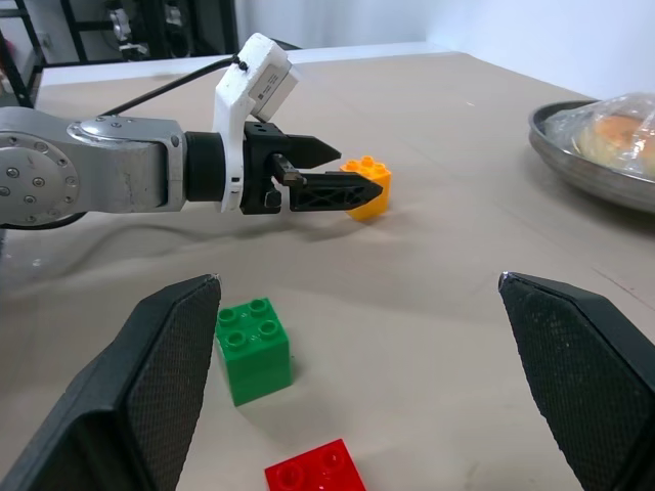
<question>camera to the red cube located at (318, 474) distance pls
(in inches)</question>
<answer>roughly 5.5 in</answer>
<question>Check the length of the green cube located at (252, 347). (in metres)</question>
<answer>roughly 0.046 m</answer>
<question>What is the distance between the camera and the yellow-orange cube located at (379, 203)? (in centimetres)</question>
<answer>roughly 32.8 cm</answer>
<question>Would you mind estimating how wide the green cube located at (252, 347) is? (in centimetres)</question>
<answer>roughly 3.0 cm</answer>
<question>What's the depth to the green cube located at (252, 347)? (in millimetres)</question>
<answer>roughly 183 mm</answer>
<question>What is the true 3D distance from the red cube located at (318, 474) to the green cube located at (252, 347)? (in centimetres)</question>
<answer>roughly 6.3 cm</answer>
